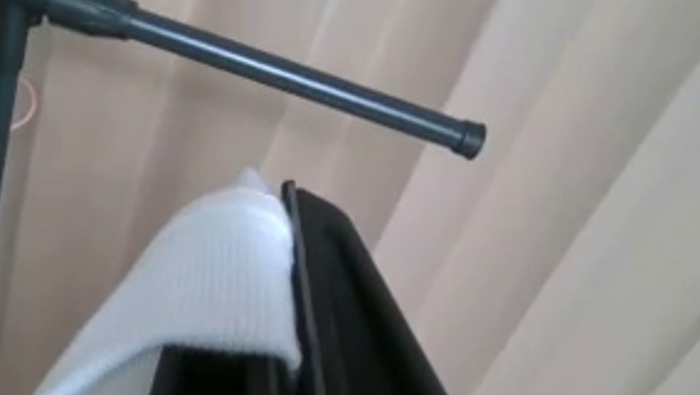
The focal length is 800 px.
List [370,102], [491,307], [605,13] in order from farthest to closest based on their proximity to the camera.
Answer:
[491,307], [605,13], [370,102]

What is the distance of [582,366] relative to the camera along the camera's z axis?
37.59 inches

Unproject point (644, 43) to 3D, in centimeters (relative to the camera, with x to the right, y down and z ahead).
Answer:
(24.7, -13.0, 74.6)

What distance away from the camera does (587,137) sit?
795 mm

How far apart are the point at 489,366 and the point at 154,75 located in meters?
0.509

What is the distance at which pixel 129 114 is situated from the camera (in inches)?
31.70

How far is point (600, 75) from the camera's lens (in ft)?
2.505

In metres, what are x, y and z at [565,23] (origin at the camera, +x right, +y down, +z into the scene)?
(0.180, -0.148, 0.737)

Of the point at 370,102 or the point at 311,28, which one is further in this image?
the point at 311,28

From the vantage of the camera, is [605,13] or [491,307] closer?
[605,13]

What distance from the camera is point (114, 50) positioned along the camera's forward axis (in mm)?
759

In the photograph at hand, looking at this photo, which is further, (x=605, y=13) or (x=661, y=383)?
(x=661, y=383)

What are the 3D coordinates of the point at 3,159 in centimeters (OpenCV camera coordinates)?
(-23.3, -2.7, 51.4)

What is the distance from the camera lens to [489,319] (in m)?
0.924

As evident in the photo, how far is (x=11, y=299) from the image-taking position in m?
0.899

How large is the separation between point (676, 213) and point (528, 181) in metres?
0.145

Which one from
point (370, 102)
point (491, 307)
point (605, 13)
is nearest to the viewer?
point (370, 102)

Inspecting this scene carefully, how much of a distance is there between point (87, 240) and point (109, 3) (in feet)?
1.569

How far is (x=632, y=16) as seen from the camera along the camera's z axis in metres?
0.734

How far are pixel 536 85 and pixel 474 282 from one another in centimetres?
23.5

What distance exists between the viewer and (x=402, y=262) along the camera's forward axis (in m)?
0.886

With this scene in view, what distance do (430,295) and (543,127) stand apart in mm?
227

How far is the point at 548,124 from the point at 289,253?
28.17 inches
